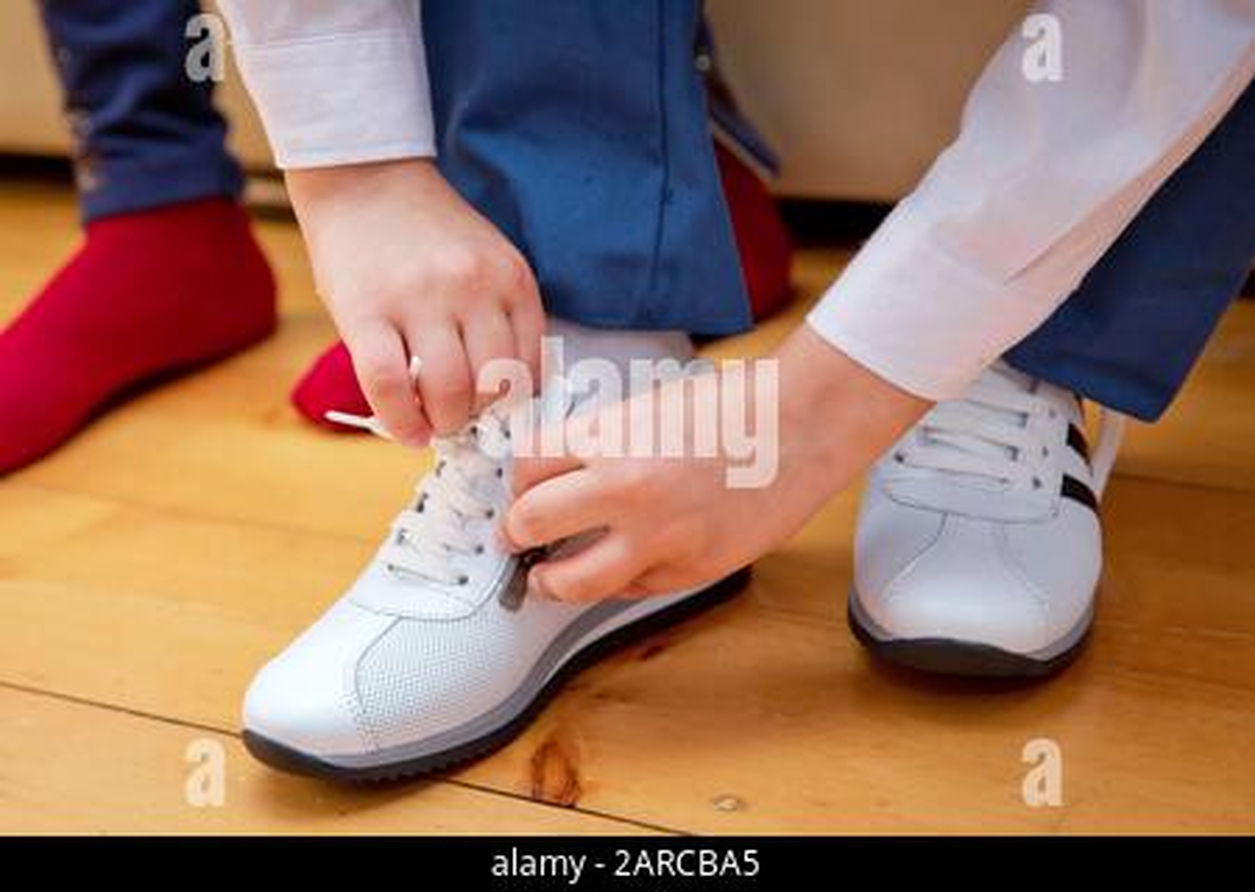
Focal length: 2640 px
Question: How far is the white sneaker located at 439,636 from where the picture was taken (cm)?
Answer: 106.2 centimetres.

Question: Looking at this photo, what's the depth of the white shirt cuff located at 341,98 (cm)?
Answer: 107.6 centimetres.

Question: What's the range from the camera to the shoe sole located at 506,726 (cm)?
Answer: 107.3 centimetres.

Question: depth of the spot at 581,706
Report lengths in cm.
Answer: 110.5 centimetres.

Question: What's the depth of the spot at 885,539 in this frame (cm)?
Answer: 111.8 centimetres.

